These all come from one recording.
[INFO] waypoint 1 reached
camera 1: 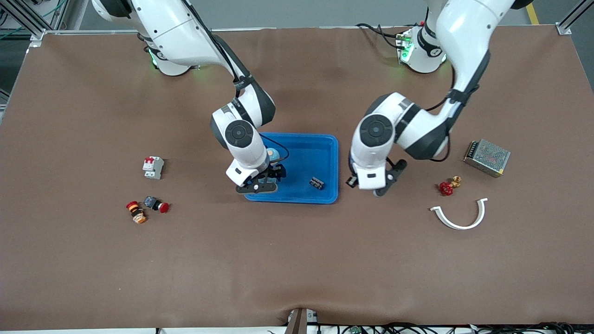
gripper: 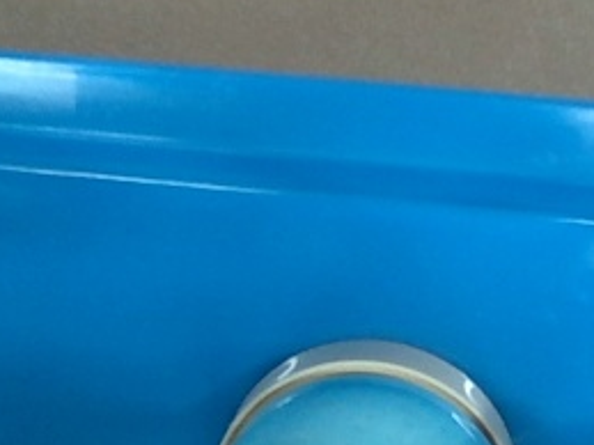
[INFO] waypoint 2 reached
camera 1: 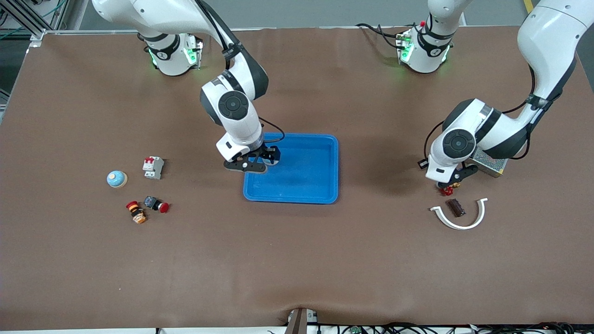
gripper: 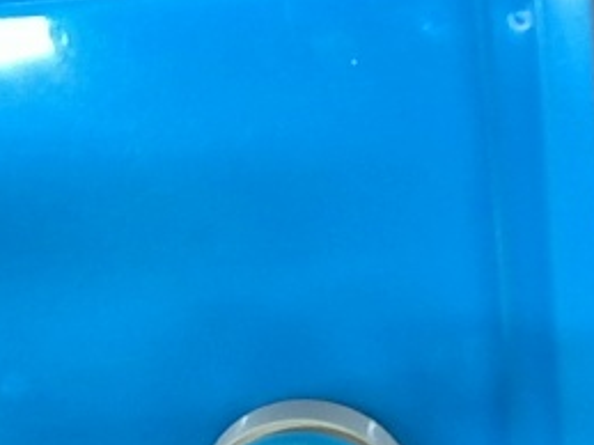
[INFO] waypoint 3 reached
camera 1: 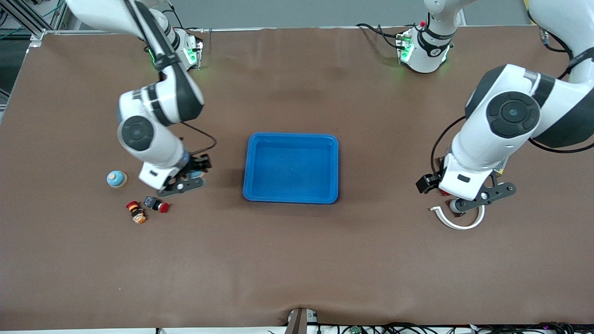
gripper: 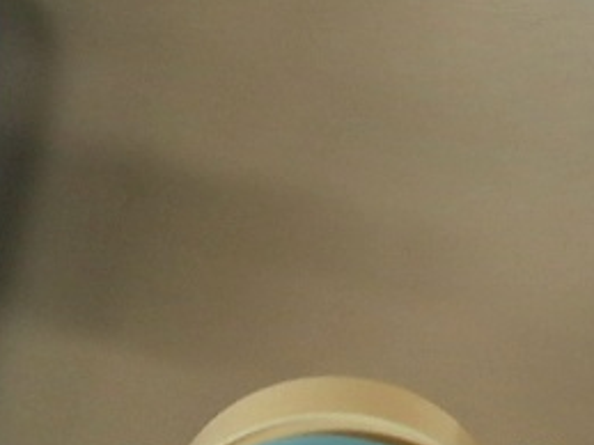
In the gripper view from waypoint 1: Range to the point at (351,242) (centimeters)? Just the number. 18.3
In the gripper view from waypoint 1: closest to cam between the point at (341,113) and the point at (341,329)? point at (341,113)
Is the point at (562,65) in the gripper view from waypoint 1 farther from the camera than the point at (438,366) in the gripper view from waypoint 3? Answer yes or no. no
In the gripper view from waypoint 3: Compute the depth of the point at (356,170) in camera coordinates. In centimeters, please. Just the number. 30.5
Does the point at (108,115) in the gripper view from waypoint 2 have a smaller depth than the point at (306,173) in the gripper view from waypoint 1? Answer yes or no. no
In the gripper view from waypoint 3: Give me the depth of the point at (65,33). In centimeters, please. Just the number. 30.1
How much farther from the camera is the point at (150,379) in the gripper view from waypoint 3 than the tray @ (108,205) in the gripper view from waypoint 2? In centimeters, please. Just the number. 8.6
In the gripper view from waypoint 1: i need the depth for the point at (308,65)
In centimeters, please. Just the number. 18.1
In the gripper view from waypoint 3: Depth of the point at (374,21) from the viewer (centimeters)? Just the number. 28.9
